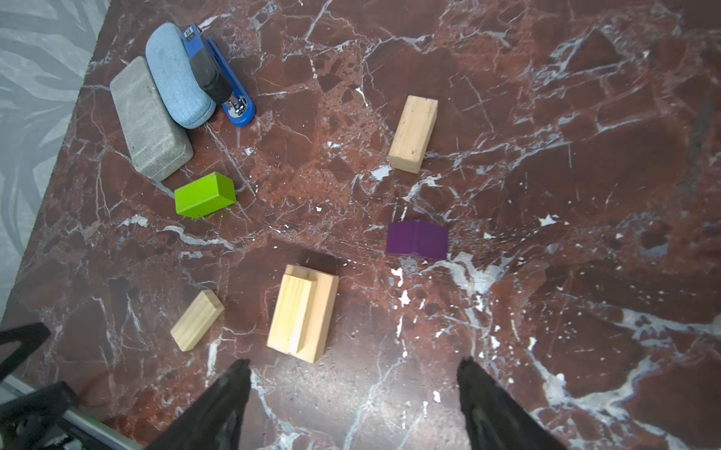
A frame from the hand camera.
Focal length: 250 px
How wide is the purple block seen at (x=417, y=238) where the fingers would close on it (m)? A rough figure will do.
0.03 m.
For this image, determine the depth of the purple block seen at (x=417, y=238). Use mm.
224 mm.
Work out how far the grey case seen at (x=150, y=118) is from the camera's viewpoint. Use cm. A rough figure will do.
33 cm.
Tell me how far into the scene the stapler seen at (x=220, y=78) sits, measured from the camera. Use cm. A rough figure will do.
28 cm.
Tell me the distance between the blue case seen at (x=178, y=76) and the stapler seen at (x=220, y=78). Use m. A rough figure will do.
0.09 m.
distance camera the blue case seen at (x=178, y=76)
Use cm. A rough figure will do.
33 cm.
